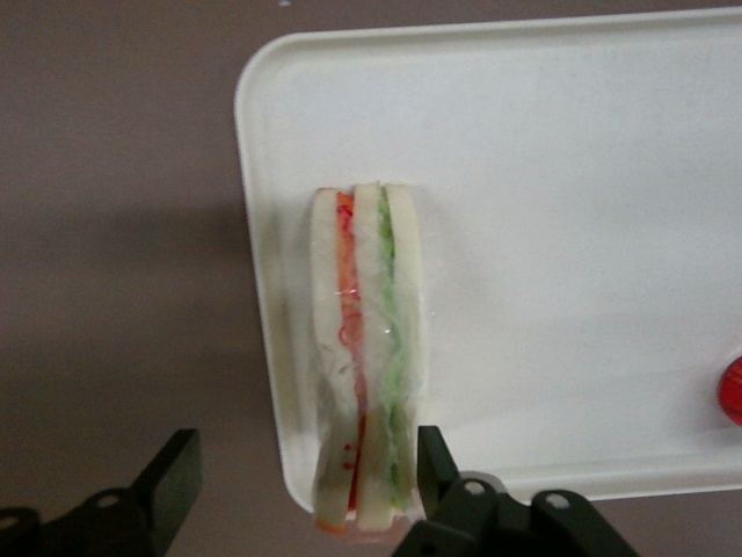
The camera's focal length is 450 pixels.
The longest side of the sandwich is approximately 15.0 centimetres.
